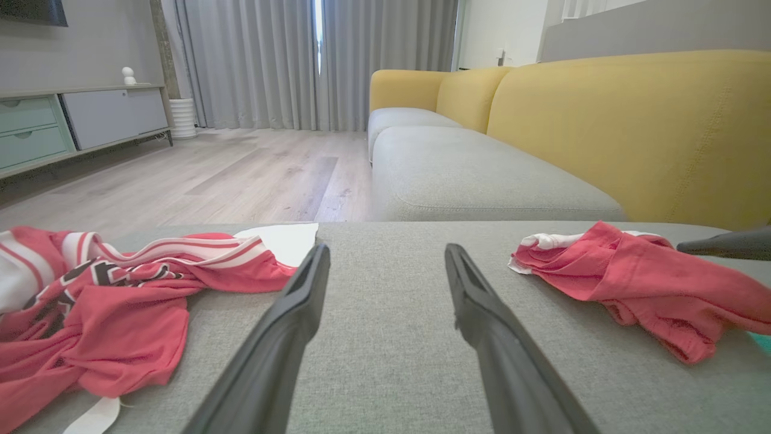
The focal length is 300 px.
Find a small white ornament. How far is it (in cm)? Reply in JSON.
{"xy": [129, 74], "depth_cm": 221.6}
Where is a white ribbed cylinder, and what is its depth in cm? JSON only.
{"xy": [183, 110], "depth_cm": 267.4}
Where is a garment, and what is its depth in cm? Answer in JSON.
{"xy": [667, 291], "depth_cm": 20.8}
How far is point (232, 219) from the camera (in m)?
1.27
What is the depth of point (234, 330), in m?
0.23
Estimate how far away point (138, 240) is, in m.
0.38
